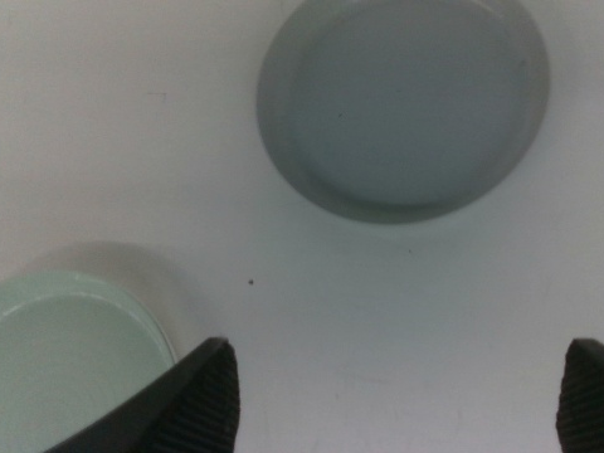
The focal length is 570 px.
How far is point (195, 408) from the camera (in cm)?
9.3
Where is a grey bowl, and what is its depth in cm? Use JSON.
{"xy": [403, 89], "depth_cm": 37.7}
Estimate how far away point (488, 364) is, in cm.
31.6
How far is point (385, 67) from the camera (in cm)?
38.4
